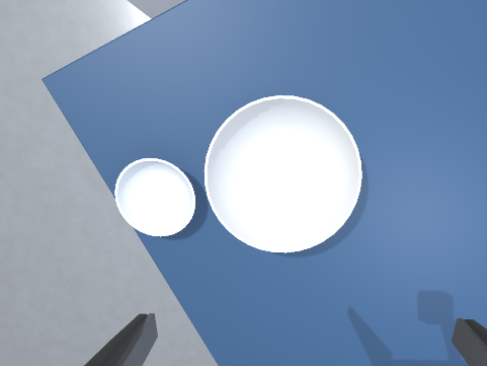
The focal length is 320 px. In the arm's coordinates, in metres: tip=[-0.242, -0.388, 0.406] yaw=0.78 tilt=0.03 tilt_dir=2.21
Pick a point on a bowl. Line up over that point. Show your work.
Bowl: at (282, 173)
Where the gripper would land: (286, 175)
Offset right in the image ≈ -0.004 m
Offset up in the image ≈ 0.003 m
Image right, in the arm's axes = (cos(yaw), sin(yaw)) = (cos(0.78), sin(0.78)) = (0.711, 0.703)
Image up, in the arm's axes = (-sin(yaw), cos(yaw)) = (-0.703, 0.711)
Move = offset right × image right + offset up × image up = -0.004 × (0.711, 0.703) + 0.003 × (-0.703, 0.711) = (-0.005, -0.001) m
New position = tip + move = (-0.242, -0.388) + (-0.005, -0.001) = (-0.247, -0.389) m
Length of the move = √((-0.005)² + (-0.001)²) = 0.005 m
Lined up before moving (within 0.02 m)? 0.005 < 0.02, so yes
